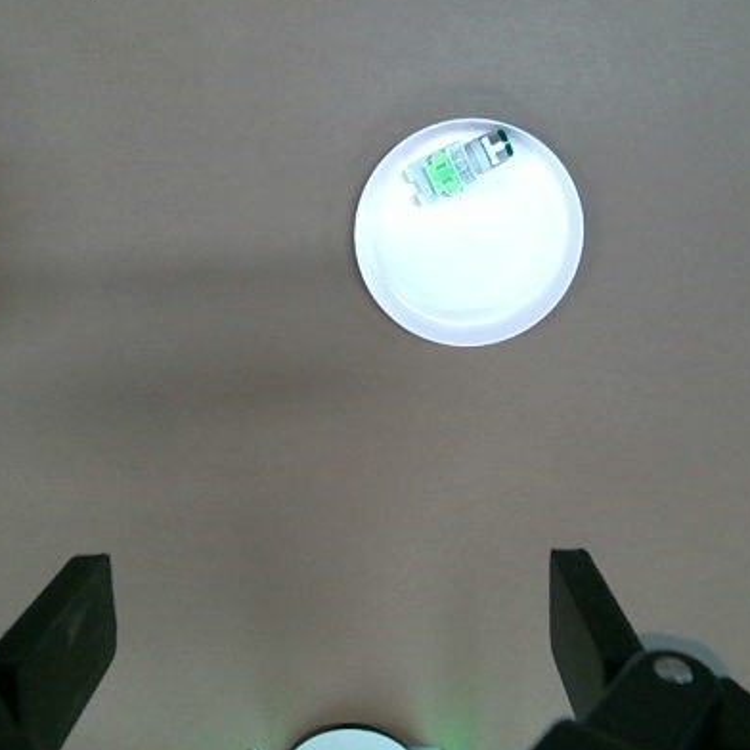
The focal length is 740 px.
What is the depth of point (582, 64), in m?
0.584
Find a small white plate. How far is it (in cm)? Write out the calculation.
Pixel: (467, 268)
Edges: (354, 232), (582, 232)
Apparent size = 582 - 354 = 228 px
Real size ≈ 18.4 cm
Depth = focal length · real size / apparent size = 740 · 18.4 / 228 = 59.7 cm
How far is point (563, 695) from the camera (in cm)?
69.5
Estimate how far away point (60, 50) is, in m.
0.586
